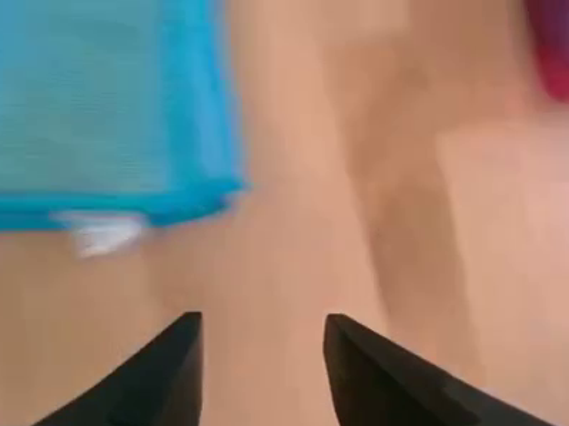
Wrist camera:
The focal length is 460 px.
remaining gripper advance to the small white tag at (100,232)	5.8 centimetres
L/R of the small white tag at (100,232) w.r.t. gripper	left
